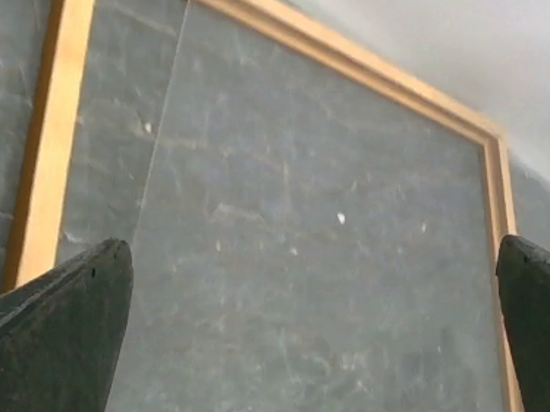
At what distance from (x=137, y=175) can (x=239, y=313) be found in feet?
0.325

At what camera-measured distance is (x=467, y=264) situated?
21.48 inches

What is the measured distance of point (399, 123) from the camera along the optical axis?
52.6 cm

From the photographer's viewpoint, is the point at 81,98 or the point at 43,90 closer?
the point at 43,90

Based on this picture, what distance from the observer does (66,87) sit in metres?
0.321

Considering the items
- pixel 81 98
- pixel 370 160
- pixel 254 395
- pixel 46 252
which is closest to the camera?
pixel 46 252

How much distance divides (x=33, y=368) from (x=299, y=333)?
309 mm

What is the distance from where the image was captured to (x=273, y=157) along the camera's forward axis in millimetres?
421

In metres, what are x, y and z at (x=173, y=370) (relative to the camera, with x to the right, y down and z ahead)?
(-0.052, 0.085, 0.339)

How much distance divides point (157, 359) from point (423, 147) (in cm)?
30.9

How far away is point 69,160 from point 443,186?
1.097 feet

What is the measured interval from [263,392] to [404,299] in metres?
0.152

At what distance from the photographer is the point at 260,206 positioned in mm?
404

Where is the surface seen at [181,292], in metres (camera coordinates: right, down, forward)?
(-0.050, 0.047, 0.352)

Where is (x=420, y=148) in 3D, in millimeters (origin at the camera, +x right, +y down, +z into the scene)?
(126, -49, 538)

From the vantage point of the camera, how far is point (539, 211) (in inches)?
26.26

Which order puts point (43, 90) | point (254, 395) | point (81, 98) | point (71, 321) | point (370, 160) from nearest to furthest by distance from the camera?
point (71, 321), point (43, 90), point (81, 98), point (254, 395), point (370, 160)

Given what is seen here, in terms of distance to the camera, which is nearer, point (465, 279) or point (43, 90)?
point (43, 90)

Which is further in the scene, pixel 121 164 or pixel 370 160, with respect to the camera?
pixel 370 160

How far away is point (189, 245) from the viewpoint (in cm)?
36.3

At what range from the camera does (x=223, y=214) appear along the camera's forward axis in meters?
0.384

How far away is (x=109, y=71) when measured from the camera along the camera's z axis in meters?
0.353

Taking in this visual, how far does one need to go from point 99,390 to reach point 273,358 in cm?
26.2
